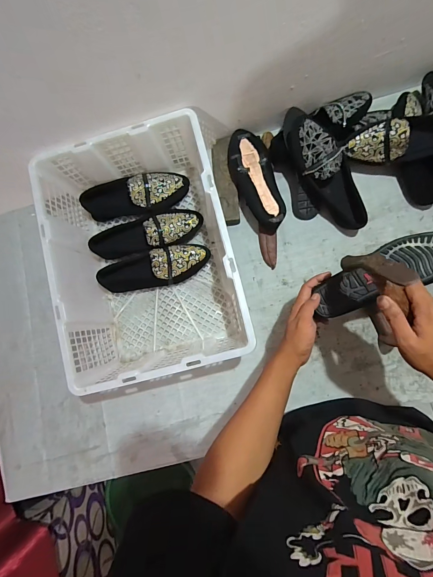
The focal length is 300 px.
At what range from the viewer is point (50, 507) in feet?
3.10

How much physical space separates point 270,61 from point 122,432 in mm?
810

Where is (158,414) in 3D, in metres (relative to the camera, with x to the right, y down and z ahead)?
(-0.131, 0.285, 0.671)

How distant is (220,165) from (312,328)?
0.42 m

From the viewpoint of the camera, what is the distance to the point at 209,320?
0.68 m

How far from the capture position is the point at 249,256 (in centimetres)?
68.7

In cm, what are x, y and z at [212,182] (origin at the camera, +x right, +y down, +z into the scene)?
(-0.8, -19.3, 53.9)

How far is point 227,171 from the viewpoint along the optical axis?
0.68 m

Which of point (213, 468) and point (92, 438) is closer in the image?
point (213, 468)

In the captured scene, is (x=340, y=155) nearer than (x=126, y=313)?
Yes

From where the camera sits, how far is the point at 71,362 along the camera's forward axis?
1.824ft

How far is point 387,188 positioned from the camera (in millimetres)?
667

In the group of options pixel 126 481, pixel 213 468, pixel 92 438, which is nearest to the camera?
pixel 213 468

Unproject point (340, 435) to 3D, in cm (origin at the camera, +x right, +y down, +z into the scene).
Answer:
(15.3, 18.1, 36.5)

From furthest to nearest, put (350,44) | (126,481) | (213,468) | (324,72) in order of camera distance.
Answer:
1. (126,481)
2. (324,72)
3. (350,44)
4. (213,468)

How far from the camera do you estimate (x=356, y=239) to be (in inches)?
26.32

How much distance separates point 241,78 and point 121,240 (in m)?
0.42

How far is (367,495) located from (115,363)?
55.1 centimetres

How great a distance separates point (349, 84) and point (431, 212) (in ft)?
1.08

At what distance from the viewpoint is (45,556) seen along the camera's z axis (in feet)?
2.71

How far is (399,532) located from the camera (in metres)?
0.23

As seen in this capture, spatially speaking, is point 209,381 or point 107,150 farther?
point 209,381

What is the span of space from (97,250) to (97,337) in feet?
0.65
